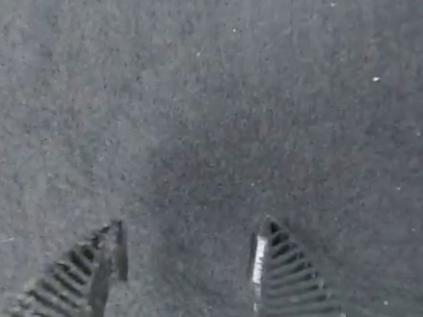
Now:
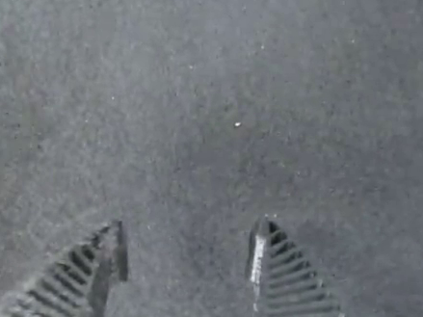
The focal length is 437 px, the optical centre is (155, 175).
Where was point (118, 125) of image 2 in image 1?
[237, 63]
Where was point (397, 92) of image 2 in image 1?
out of view
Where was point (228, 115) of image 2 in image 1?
[369, 66]
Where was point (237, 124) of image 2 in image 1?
[377, 78]
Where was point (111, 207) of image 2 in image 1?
[212, 157]
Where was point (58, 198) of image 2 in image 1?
[153, 140]
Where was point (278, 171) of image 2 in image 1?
[414, 139]
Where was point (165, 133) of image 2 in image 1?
[290, 78]
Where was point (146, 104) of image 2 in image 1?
[274, 42]
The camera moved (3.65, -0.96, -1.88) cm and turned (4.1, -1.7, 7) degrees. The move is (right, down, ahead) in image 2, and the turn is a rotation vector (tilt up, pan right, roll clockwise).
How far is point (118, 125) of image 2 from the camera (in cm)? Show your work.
Same point in image 1: (237, 63)
Lens distortion: small
Corrected for the turn = (237, 63) rotated by (-4.1, 1.7, -7) degrees = (237, 85)
Parallax in x = 237 - 118 = 119 px
Pixels from centre = 237 - 155 = 82 px
Depth = (focal length * move right - pixels from centre * move ahead) / parallax = (437 * 3.65 - 82 * (-1.88)) / 119 = (1595.05 - (-154.16)) / 119 = 1749.21 / 119 = 14.7 cm
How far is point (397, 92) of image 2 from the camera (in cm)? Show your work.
Same point in image 1: out of view, so can't triangulate
Depth ~ 13.8 cm
